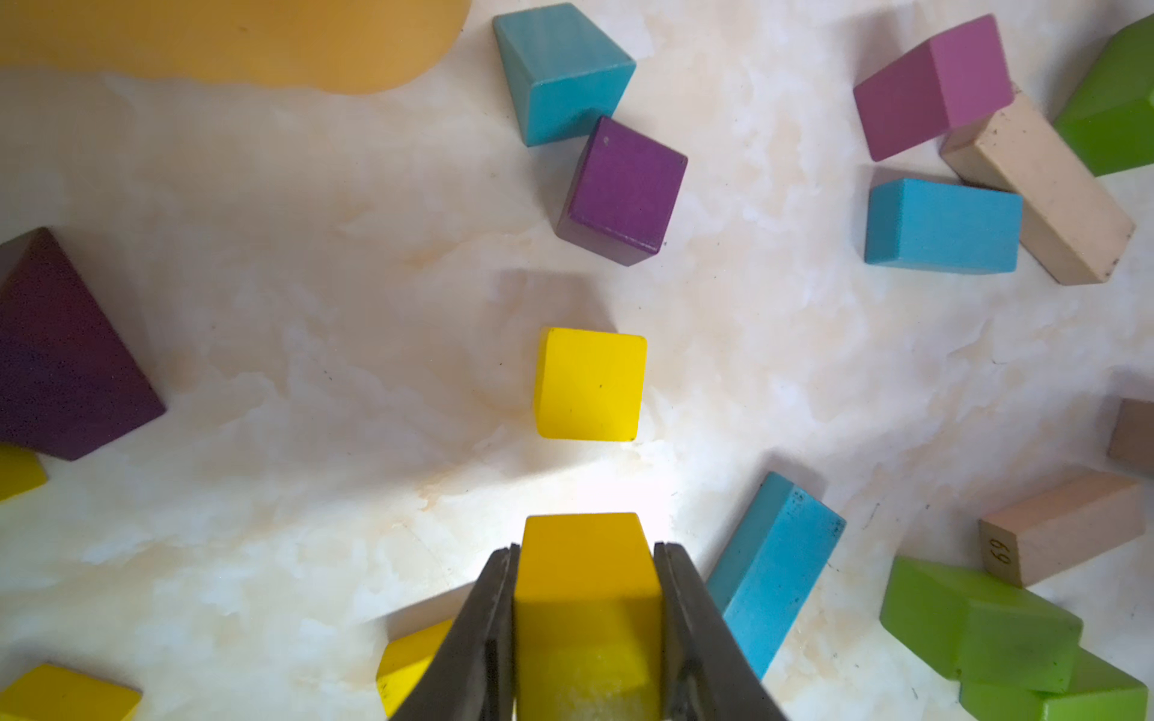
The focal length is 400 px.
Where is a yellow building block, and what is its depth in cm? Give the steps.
Position in the image: (591, 366)
Edges: (536, 381), (642, 392)
Span in the image = √((642 − 536)² + (392 − 381)²) = 107 px
Actual span ≈ 3.2 cm
Depth = focal length × actual span / span in the image = 400 × 3.2 / 107 = 12.0 cm
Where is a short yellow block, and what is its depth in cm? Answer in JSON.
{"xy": [410, 652], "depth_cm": 13.0}
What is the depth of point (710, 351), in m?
0.157
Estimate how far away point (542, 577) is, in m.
0.082
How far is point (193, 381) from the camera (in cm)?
12.4
